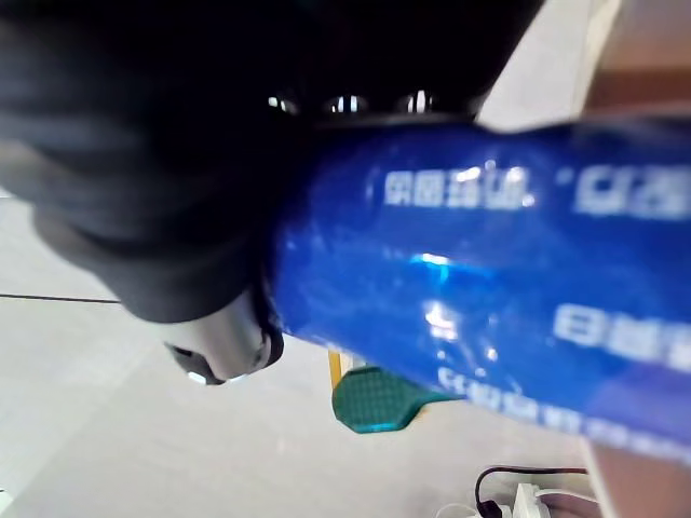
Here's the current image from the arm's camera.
Q1. Work out how far the blue tube at <487, 282> is from the camera's viewpoint. Tell me briefly.
A1. Approximately 53 mm.

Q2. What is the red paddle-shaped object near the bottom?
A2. It's green, not red; it looks like a textured paddle

Q3. Tell me if pixel <392, 142> is beyond 30 mm from the camera.
A3. yes

Q4. Which object, pixel <382, 360> or pixel <601, 173>, has more distance to the camera? Tell me briefly.
A4. Farther: pixel <382, 360>

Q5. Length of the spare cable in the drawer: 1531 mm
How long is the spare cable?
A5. 1531 mm

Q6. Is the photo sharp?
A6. No, the nearby objects and printed text are blurry.

Q7. How far is the blue tube at <487, 282> away from pixel <382, 360>? Tell me briefly.
A7. 28 mm or so.

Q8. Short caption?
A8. Gripper close to a shiny printed package

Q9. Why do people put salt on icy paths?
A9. To help melt the ice

